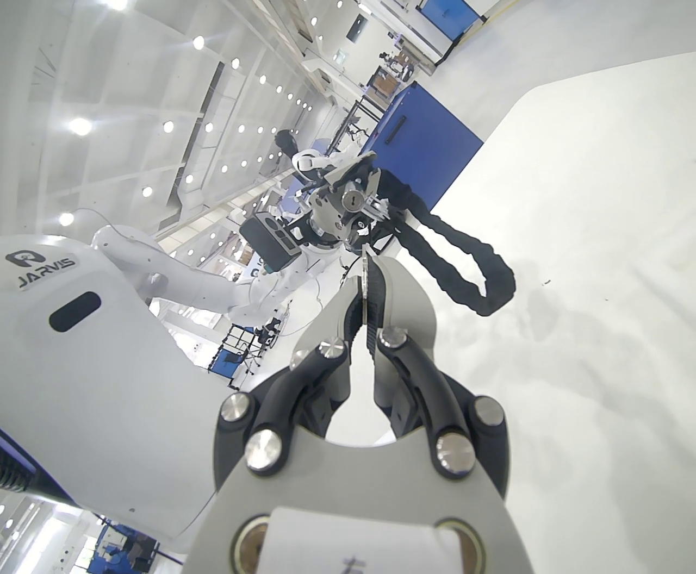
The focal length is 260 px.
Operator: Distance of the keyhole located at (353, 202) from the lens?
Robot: 0.279 meters
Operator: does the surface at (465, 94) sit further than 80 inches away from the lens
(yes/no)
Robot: yes
